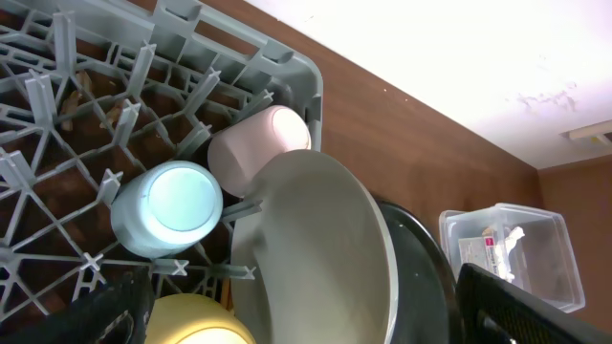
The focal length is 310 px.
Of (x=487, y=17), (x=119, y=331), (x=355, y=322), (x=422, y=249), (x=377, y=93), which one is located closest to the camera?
(x=119, y=331)

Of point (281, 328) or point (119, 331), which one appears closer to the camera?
point (119, 331)

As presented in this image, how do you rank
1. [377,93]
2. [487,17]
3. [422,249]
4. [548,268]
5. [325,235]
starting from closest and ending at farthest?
[325,235]
[487,17]
[422,249]
[377,93]
[548,268]

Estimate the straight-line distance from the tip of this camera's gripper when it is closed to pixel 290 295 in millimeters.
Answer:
168

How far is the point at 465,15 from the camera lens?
0.44 metres

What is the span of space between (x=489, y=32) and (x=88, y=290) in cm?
59.2

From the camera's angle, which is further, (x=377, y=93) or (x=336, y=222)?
(x=377, y=93)

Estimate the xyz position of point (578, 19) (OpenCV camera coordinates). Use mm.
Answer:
(391, -221, 444)

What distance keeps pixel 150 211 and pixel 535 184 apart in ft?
3.52

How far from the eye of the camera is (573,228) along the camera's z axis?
87.6cm

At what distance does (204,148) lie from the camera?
330 mm

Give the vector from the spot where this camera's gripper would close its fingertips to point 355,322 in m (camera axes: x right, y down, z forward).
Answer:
(0.031, 0.059, 0.096)

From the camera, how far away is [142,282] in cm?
9.0

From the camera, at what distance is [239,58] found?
1.061 ft

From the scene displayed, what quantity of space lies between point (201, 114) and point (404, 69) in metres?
0.38

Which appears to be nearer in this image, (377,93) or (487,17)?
(487,17)

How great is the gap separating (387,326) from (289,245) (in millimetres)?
107

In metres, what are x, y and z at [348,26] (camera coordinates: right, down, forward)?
(0.064, -0.223, 0.472)

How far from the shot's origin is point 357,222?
19.4 centimetres

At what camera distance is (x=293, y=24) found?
47.1 centimetres

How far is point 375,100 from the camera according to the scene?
1.820 feet

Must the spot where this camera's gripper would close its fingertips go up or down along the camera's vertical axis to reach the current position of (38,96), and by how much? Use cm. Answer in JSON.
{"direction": "up", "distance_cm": 8.6}

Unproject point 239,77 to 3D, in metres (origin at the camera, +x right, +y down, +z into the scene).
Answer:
(-0.077, -0.108, 0.354)

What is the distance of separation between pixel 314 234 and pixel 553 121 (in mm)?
752

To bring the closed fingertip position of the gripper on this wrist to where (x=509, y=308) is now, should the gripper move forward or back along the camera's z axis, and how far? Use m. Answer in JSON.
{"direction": "back", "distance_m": 0.023}

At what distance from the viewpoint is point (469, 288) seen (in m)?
0.09

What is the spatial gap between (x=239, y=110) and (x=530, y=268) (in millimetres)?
756
